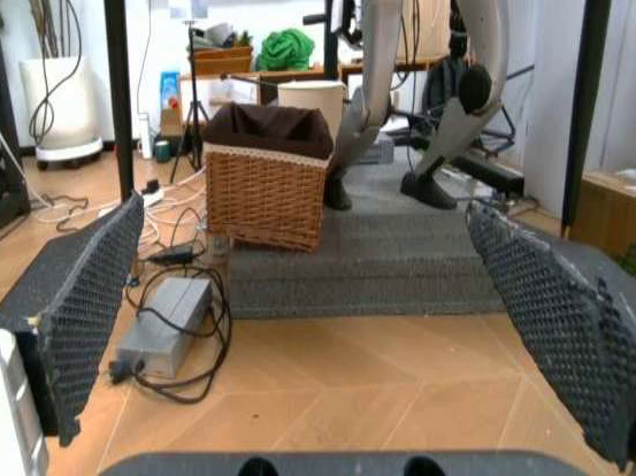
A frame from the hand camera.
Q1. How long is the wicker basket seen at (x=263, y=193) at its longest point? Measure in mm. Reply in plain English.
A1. I make the wicker basket seen at (x=263, y=193) about 287mm.

